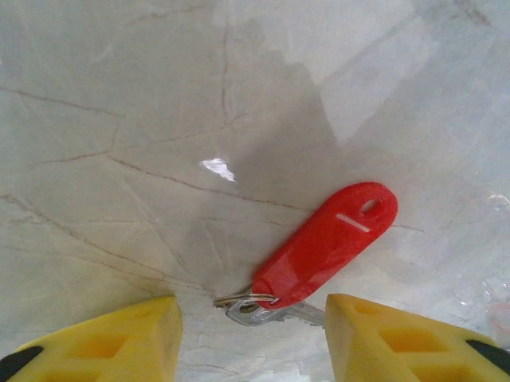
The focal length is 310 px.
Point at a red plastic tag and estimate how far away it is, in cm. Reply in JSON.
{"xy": [356, 215], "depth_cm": 7.8}
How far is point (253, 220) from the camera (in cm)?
7.4
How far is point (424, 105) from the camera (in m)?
0.06
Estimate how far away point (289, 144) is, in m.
0.06
